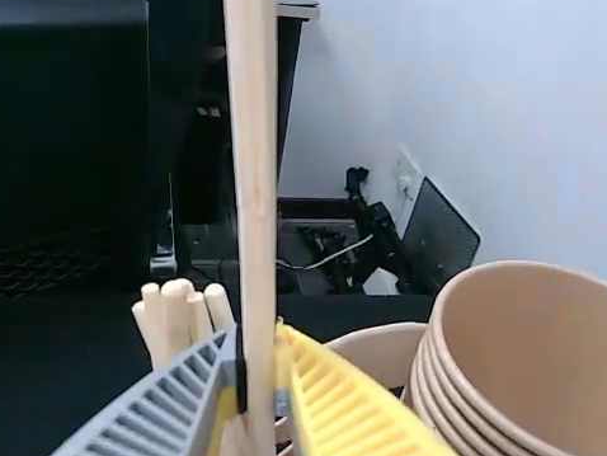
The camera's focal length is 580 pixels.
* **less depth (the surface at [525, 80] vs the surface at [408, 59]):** surface at [525, 80]
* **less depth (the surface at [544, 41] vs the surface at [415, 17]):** surface at [544, 41]
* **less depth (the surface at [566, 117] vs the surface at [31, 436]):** surface at [31, 436]
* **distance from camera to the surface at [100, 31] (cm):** 40
